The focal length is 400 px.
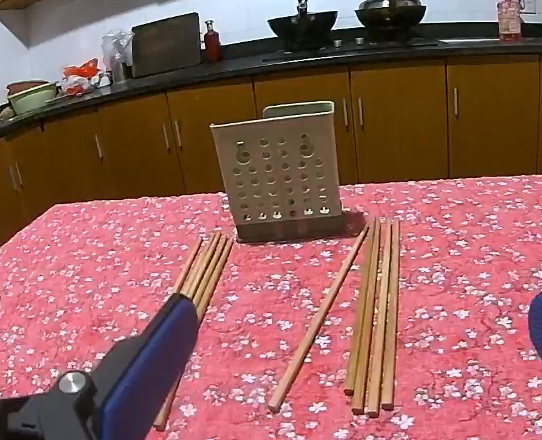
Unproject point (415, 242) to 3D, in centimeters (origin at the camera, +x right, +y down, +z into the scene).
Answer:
(15.6, 2.6, 41.3)

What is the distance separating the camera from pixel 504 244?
37.1 cm

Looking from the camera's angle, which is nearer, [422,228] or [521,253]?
[521,253]

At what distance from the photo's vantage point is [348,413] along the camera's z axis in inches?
9.45

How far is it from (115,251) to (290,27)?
1397 mm

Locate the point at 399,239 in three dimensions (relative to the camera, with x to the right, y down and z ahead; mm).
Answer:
(141, 22, 425)

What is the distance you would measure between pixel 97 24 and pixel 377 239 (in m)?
2.373

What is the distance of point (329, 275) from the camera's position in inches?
15.31

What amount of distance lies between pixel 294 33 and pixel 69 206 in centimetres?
127.5

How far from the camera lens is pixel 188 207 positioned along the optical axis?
60.6cm

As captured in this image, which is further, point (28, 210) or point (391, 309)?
point (28, 210)

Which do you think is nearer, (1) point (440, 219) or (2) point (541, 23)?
(1) point (440, 219)

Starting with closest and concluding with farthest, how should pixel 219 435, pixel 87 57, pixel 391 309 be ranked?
pixel 219 435
pixel 391 309
pixel 87 57

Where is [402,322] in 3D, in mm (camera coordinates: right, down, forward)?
(104, 86, 308)

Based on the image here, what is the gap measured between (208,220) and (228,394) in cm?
31.2

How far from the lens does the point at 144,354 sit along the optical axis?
0.088 m

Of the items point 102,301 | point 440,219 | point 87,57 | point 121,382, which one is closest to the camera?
point 121,382

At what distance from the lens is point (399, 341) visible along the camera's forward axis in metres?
0.289

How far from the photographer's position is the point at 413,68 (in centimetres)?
138.2

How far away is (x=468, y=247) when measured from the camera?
38.0 centimetres

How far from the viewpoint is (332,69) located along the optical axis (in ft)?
4.730

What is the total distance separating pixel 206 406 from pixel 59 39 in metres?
2.655

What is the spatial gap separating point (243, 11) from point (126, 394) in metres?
2.164
